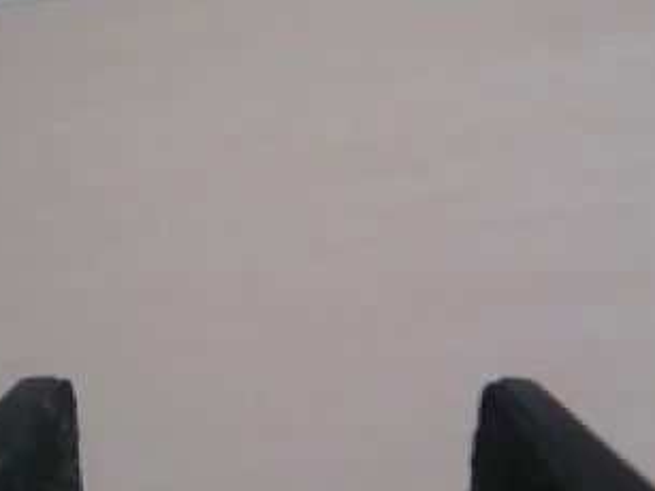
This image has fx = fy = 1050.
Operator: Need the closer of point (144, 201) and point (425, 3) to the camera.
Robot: point (144, 201)
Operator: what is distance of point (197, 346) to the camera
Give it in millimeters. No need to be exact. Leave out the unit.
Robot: 395
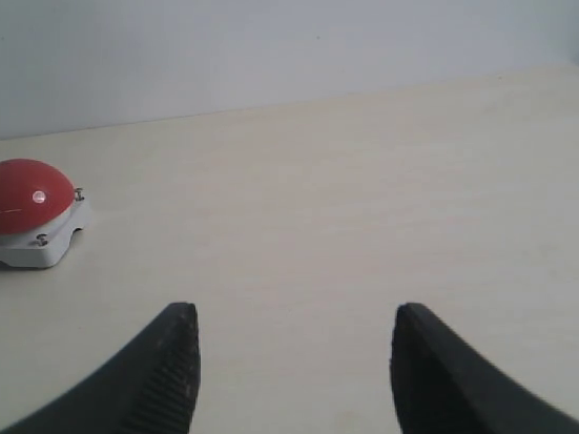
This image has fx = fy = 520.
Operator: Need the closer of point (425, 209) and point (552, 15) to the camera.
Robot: point (425, 209)
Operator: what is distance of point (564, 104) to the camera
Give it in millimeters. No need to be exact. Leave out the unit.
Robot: 585
